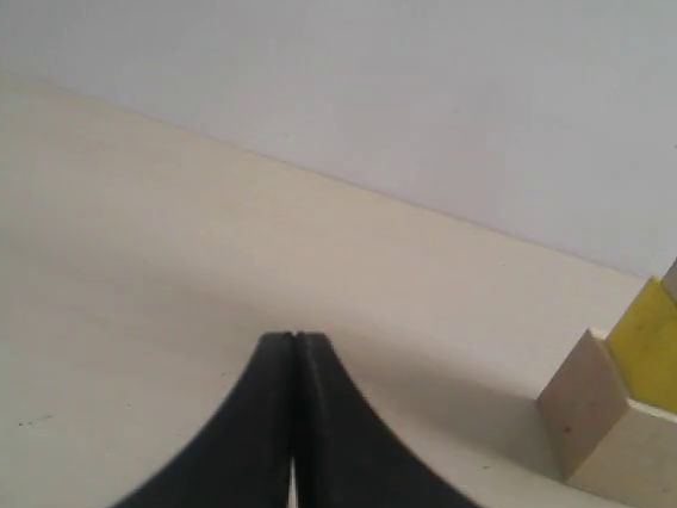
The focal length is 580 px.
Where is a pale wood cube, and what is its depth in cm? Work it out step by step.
Position in the image: (614, 443)
Edge pixels: (566, 480), (651, 406)
Span in the image = √((651 - 566)² + (480 - 406)²) = 113 px
Physical span ≈ 7.6 cm
Distance = focal length × physical span / span in the image = 580 × 7.6 / 113 = 39.0 cm
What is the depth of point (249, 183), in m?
0.625
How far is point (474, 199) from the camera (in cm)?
69.0
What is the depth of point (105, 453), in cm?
31.8
